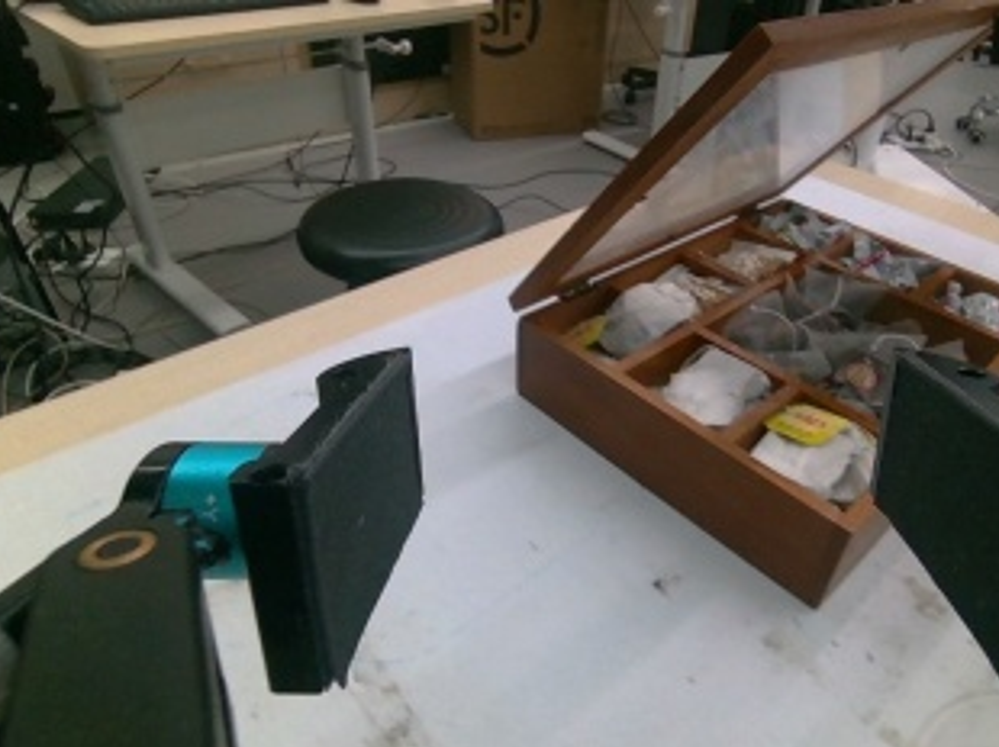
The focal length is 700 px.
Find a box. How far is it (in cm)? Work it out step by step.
Pixel: (526, 56)
Opposite edges: (452, 69), (604, 69)
Apparent size = 604 - 452 = 152 px
Physical size ≈ 56.3 cm
Distance = focal length · physical size / apparent size = 700 · 56.3 / 152 = 259.3 cm
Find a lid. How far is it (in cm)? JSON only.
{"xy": [816, 72], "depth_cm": 28.8}
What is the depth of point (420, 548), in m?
0.305
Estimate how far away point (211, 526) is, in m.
0.078
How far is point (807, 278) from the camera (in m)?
0.414
